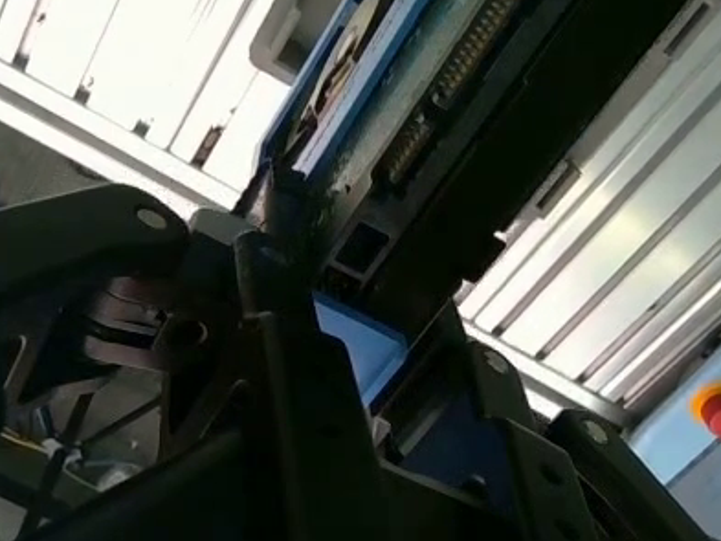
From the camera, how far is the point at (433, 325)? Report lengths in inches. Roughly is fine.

Approximately 5 in.

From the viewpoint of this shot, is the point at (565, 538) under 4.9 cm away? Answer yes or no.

No.

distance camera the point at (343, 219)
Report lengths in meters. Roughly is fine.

Approximately 0.12 m.

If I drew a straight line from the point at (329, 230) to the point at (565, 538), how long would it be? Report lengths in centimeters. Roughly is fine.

Approximately 6 cm.

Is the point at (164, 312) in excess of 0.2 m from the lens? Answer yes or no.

No.

